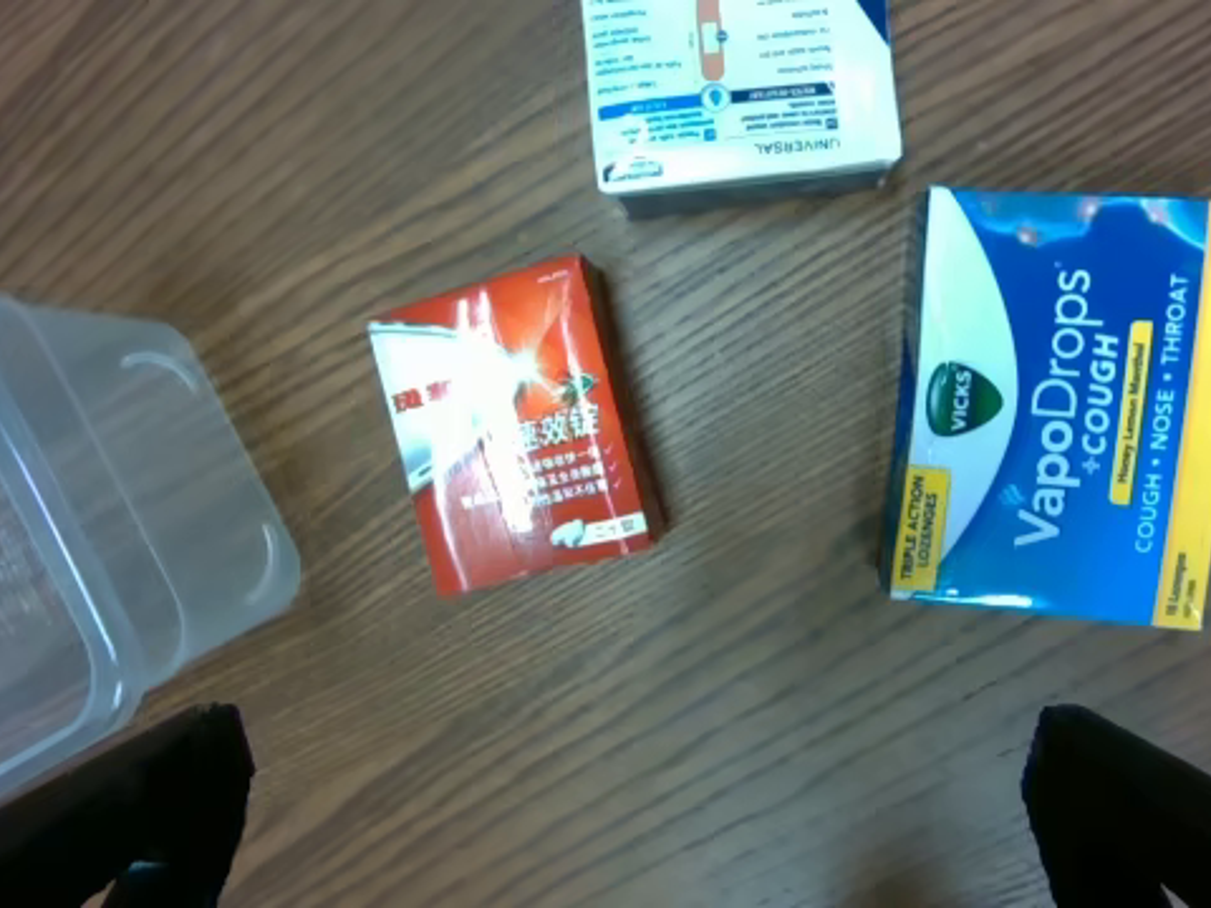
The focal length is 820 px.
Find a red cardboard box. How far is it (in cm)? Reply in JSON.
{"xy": [528, 490], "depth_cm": 23.9}
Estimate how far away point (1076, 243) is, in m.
0.210
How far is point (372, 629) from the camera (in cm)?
28.7
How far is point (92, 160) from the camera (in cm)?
29.1
